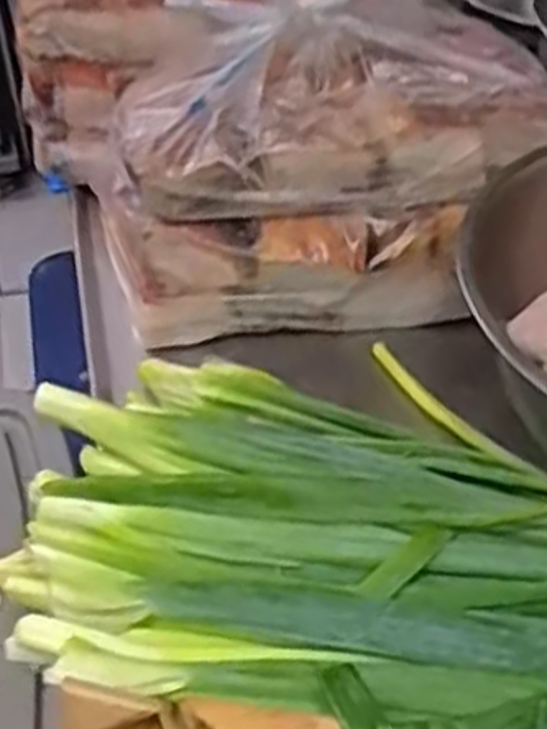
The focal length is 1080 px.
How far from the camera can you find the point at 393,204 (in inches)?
28.13

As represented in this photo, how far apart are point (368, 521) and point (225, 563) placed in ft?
0.256

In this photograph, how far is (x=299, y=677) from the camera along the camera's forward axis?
0.513 m

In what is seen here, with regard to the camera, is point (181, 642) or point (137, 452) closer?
point (181, 642)

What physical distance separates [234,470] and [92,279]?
0.343 metres

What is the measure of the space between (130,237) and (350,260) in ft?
0.516

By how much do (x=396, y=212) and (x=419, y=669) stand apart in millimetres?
322

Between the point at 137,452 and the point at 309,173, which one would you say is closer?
the point at 137,452

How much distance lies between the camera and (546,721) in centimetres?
47.3

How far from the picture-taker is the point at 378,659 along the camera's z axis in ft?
1.690

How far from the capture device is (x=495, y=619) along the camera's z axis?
52.3 cm

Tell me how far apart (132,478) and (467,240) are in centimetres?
24.0

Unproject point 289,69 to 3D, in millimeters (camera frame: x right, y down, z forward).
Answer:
(12, -193, 733)

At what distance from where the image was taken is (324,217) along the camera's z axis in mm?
711

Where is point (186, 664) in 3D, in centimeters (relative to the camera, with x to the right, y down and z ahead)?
(-4.3, 14.5, 51.8)

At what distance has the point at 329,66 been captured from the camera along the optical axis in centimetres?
74.3

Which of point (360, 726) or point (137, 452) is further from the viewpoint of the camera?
point (137, 452)

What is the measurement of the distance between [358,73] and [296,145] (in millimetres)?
98

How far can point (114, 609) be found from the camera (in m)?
0.538

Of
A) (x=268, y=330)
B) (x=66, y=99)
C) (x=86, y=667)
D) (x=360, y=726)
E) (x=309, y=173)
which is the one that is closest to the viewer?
(x=360, y=726)

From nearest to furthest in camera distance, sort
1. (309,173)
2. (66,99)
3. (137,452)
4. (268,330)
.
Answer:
(137,452), (309,173), (268,330), (66,99)

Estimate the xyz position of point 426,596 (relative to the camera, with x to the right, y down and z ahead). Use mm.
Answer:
(77, 117, 533)

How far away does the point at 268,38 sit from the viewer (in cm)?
72.3
